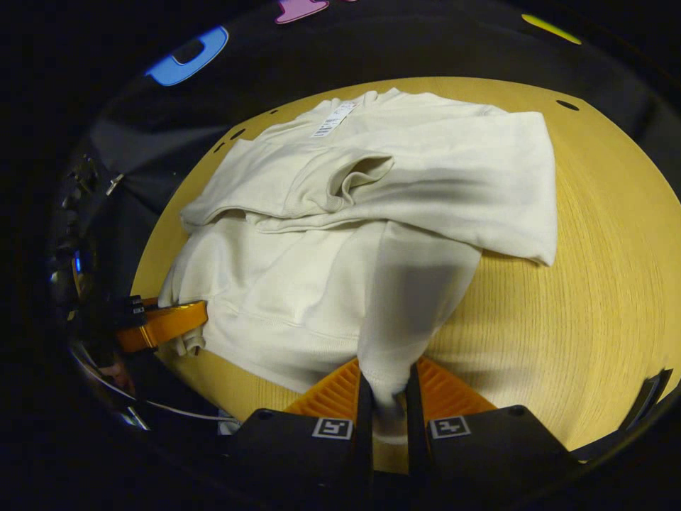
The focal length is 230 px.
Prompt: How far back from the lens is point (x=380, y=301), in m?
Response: 0.136 meters

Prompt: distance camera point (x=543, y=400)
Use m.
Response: 0.070 meters

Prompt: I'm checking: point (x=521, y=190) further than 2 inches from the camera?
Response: yes

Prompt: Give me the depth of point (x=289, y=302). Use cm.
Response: 17.1 centimeters

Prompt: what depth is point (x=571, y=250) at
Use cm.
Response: 10.6 centimeters

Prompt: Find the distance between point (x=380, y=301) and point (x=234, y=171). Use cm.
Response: 35.0 centimeters

